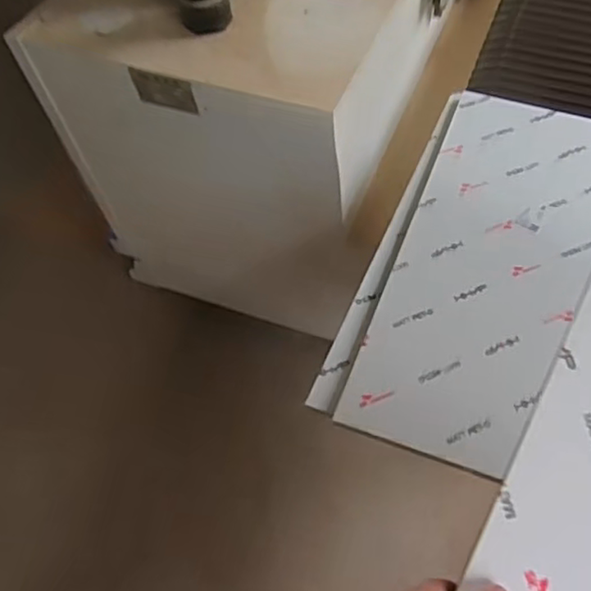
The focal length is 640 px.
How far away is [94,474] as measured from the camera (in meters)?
1.551

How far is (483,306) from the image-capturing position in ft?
2.649

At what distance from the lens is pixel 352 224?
1.103 metres

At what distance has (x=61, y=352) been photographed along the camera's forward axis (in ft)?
5.118

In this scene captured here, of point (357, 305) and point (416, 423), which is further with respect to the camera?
point (357, 305)

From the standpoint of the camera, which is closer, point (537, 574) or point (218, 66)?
point (537, 574)

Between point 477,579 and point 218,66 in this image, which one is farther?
point 218,66

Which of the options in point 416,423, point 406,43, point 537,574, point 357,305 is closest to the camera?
point 537,574

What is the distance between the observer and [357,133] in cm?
98.7

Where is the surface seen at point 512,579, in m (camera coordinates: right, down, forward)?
(0.149, 0.190, 0.452)

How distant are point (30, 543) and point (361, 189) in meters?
1.040

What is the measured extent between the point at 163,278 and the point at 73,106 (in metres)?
0.473

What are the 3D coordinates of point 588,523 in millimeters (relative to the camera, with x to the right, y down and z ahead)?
(206, 159, 456)

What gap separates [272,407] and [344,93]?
2.671ft

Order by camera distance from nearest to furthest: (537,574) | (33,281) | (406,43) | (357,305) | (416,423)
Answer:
(537,574) < (416,423) < (357,305) < (406,43) < (33,281)

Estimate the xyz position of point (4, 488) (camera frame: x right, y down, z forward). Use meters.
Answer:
(-0.605, 0.396, 1.539)

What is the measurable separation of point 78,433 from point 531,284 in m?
1.129

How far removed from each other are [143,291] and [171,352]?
6.09 inches

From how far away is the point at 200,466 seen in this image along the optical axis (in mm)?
1518

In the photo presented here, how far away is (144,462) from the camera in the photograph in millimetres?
1543

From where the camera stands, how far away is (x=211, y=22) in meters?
0.942

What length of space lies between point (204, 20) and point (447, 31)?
71.6 centimetres

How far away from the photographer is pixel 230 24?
3.154ft
